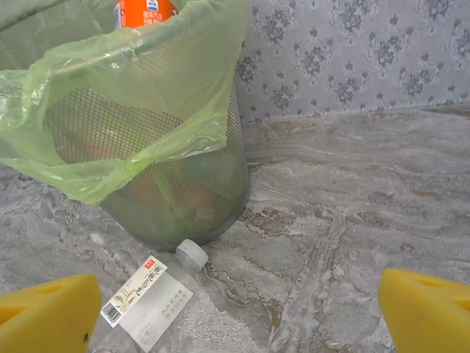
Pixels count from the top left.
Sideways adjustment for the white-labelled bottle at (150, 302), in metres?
left 0.106
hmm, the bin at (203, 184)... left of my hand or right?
left
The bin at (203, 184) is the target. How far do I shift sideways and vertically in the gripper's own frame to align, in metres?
left 0.038 and down 0.076
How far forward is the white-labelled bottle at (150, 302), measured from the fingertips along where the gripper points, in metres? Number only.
0.184
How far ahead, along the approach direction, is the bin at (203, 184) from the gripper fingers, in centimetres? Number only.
22.4
